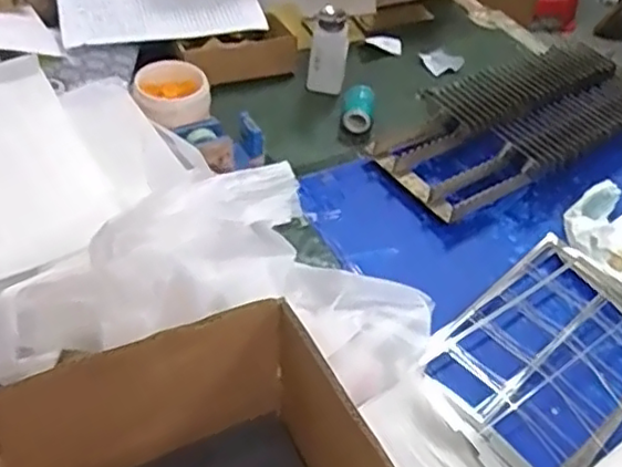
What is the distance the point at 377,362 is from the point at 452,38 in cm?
77.0

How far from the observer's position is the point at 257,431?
2.108 ft

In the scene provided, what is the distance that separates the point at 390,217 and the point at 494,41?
0.53 m

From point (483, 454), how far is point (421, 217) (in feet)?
1.09

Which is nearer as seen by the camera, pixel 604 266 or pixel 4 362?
pixel 4 362

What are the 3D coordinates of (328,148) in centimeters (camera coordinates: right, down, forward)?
(2.5, -12.3, 99.7)

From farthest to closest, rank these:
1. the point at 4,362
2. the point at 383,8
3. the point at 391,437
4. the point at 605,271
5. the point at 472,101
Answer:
the point at 383,8
the point at 472,101
the point at 605,271
the point at 391,437
the point at 4,362

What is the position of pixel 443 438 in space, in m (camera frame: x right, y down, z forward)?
(0.129, 0.199, 0.669)

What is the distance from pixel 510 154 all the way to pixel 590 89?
0.22 m

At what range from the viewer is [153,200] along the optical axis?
562 mm

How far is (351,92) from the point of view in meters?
1.01

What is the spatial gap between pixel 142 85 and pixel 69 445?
50.3cm

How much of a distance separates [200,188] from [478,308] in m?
0.35

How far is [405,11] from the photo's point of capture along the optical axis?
4.246ft

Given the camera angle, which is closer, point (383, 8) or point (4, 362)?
point (4, 362)

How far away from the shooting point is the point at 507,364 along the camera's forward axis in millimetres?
764

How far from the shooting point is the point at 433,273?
834mm

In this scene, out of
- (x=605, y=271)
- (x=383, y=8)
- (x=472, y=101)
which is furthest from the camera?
(x=383, y=8)

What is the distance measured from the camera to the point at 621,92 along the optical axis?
1045 millimetres

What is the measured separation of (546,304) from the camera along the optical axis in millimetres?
812

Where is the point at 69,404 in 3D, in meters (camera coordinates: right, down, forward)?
(-0.177, 0.125, 0.519)

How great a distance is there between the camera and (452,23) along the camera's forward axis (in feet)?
4.14
